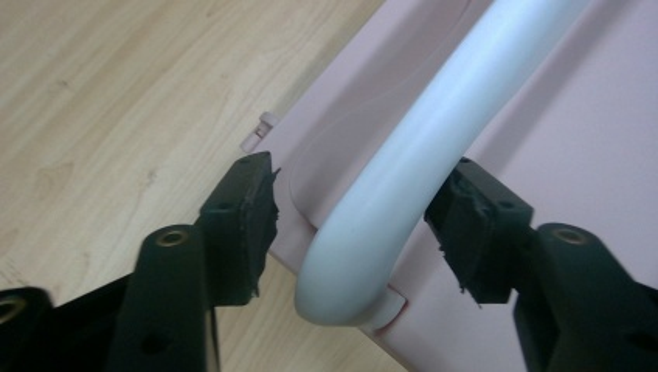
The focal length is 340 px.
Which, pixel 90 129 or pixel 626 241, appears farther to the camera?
pixel 90 129

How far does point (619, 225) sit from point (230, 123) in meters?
0.27

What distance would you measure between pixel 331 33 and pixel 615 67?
209 mm

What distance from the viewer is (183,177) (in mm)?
281

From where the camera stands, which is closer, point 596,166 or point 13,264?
point 596,166

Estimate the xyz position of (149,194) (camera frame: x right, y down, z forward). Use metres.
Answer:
(-0.149, 0.007, 0.279)

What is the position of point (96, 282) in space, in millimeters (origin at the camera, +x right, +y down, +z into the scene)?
(-186, 77, 267)

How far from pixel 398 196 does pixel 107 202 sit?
27.9cm

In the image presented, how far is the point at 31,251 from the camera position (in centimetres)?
27.0

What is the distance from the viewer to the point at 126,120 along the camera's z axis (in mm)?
288

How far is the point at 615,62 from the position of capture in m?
0.19

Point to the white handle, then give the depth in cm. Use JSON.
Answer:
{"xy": [402, 166], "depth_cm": 8.3}

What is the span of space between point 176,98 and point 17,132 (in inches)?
5.37

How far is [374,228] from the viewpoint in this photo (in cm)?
8.3

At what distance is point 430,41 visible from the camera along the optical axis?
0.18 metres

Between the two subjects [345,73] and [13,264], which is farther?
[13,264]

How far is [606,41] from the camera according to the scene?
7.34 inches

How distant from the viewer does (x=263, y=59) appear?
0.30m
